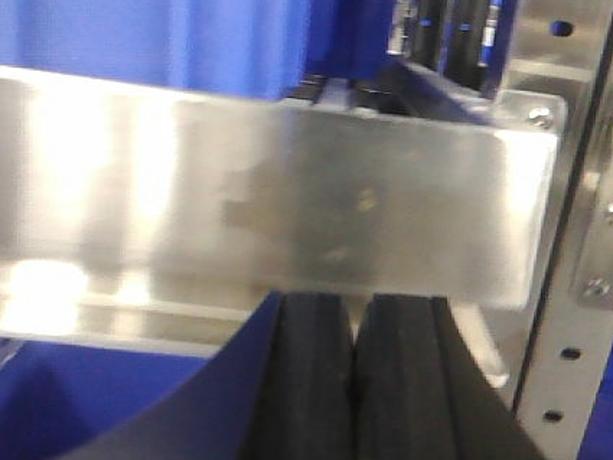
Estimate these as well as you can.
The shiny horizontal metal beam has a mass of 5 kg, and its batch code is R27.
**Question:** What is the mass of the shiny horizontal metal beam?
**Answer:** 5 kg

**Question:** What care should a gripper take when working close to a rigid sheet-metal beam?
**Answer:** Approach slowly and avoid hitting its edges

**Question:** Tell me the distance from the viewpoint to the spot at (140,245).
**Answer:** 27.0 cm

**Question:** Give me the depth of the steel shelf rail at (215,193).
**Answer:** 26.2 cm

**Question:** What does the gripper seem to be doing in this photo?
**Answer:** It seems to be approaching a metal frame with blue surfaces around it.

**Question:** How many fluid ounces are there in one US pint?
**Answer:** There are 16 US fluid ounces in one US pint.

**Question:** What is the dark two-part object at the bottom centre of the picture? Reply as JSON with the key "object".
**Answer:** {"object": "gripper fingers"}

